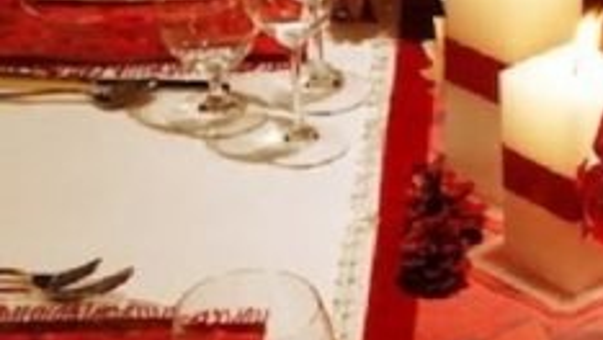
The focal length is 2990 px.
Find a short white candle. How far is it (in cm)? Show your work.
Location: (560, 148)
Opposite edges: (547, 282), (586, 19)
Size in the image = sqrt((586 - 547)**2 + (282 - 19)**2) = 266 px
Physical size ~ 13.7 cm
Distance = focal length * physical size / size in the image = 2990 * 13.7 / 266 = 154.0 cm
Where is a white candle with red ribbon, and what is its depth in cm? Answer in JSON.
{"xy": [501, 19], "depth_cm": 161.8}
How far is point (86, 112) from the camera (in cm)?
173.1
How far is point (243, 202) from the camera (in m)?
1.653
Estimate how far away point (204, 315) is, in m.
1.419
